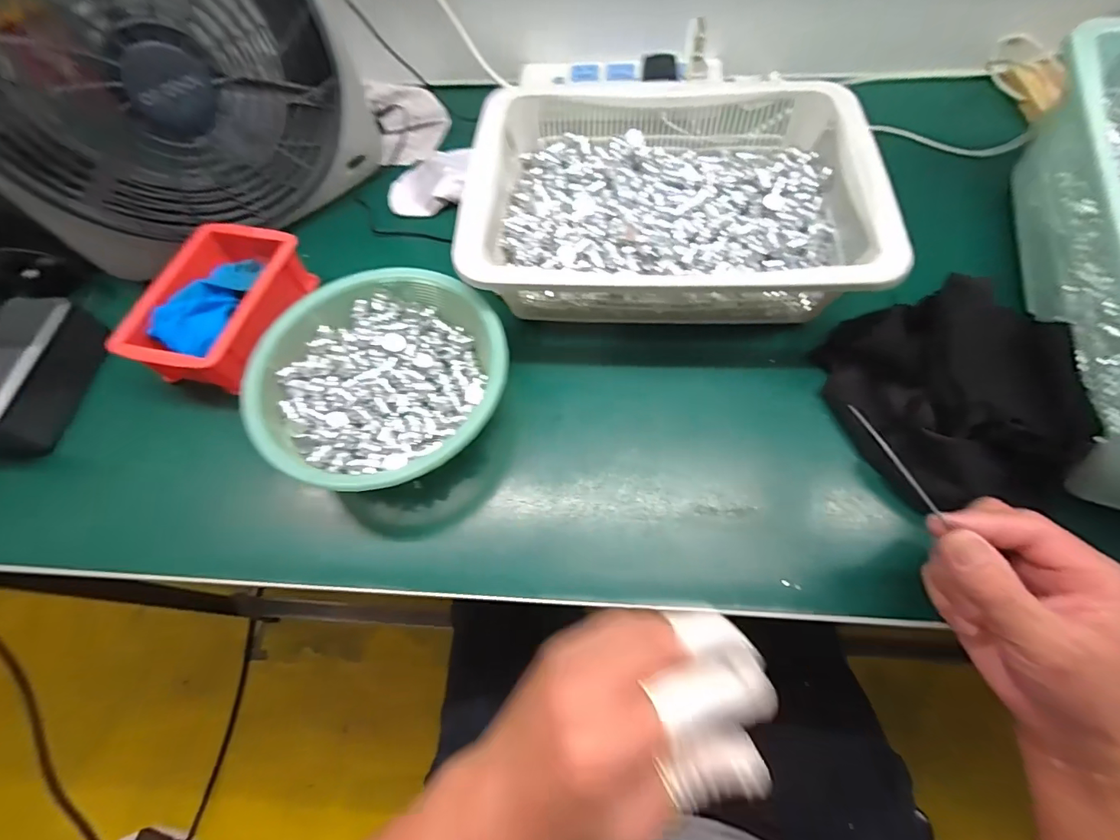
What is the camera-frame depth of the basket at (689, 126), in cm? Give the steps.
Edges: (452, 241), (912, 244)
True span parallel to the image plane ≈ 40.5 cm
Apparent span = sqrt((912 - 452)^2 + (244 - 241)^2) = 460 px
Focal length ≈ 470 px
Distance from the camera = focal length * true span / apparent span = 470 * 40.5 / 460 = 41.4 cm
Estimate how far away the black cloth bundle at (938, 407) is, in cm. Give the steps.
Edges: (822, 393), (1087, 393)
True span parallel to the image plane ≈ 18.5 cm
Apparent span = 1087 - 822 = 265 px
Distance from the camera = focal length * true span / apparent span = 470 * 18.5 / 265 = 32.8 cm
